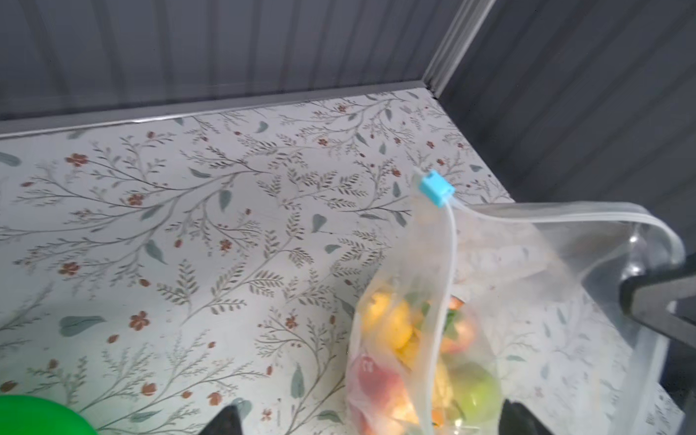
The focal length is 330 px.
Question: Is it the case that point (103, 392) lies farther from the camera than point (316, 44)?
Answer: no

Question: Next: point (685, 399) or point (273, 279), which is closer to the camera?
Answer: point (273, 279)

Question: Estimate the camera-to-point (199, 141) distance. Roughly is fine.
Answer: 46 centimetres

